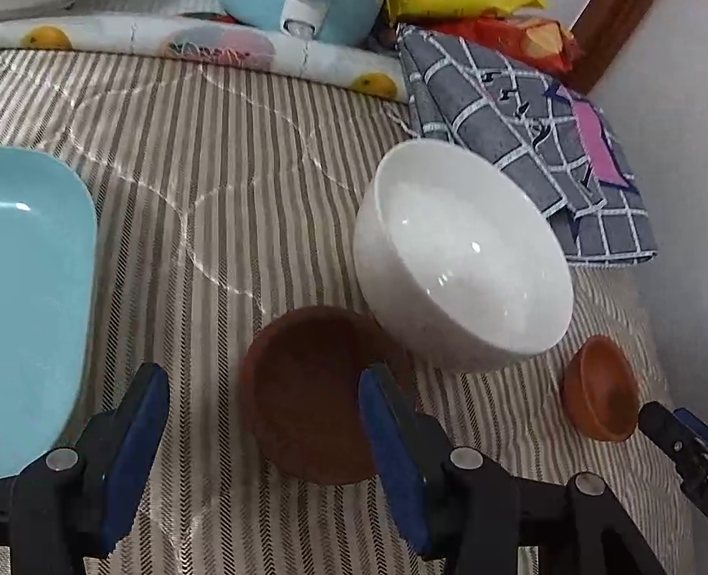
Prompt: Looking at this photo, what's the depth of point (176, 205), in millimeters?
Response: 205mm.

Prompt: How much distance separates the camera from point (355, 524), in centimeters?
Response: 16.7cm.

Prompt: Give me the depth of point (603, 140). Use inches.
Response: 14.4in.

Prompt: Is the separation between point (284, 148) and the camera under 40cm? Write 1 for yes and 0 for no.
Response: 1

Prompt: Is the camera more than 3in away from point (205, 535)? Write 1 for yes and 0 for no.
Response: 1

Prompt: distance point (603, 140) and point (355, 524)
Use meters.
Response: 0.395m.

